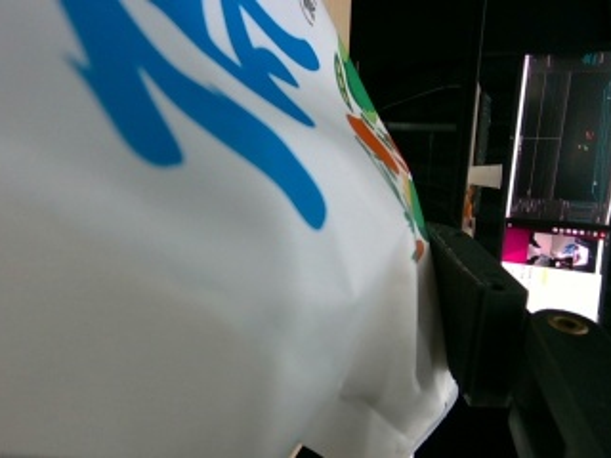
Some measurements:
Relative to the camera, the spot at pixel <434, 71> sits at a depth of 1.65 m.
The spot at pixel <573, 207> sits 1.40 m from the camera.
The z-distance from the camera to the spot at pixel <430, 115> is 1.66 m.
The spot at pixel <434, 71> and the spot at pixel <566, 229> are 0.78 m apart.
